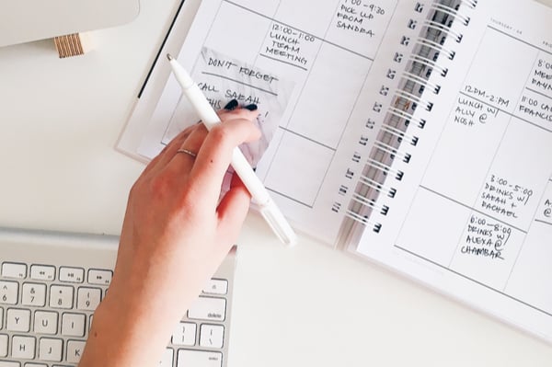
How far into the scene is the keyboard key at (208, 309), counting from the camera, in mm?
701 millimeters
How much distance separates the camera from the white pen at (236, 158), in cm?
67.3 centimeters
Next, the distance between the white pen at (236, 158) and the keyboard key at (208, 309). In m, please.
0.106 meters
